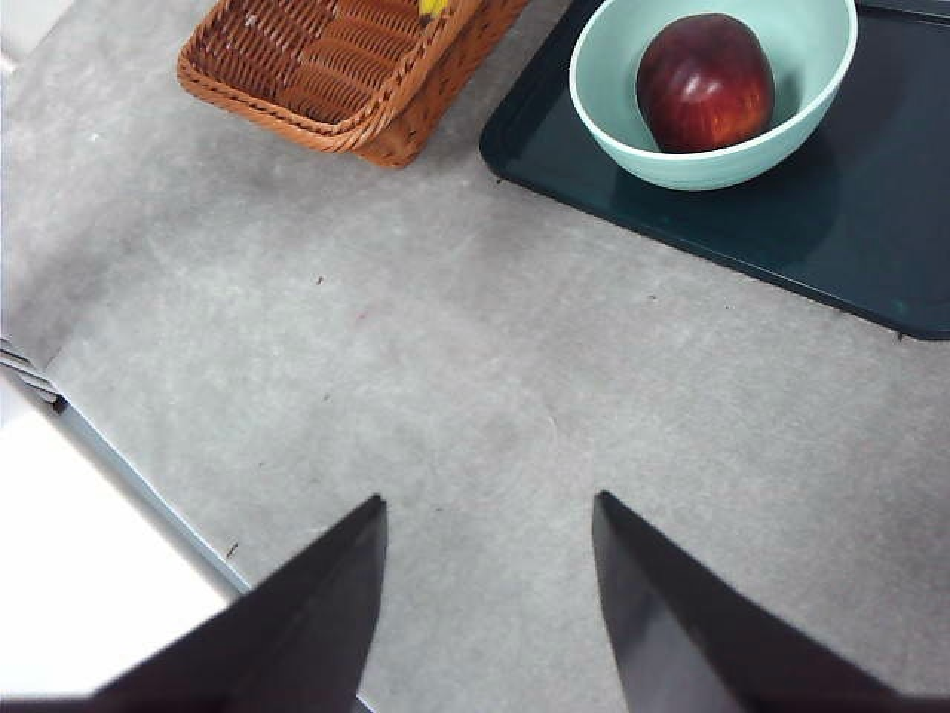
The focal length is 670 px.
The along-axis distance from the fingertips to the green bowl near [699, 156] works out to 181 mm.
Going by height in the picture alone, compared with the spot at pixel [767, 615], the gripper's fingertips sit higher.
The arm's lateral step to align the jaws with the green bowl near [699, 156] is 86 mm right.
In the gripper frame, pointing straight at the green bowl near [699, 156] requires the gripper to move up.
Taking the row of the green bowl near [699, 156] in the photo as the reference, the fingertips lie below it.
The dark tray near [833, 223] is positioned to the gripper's right.
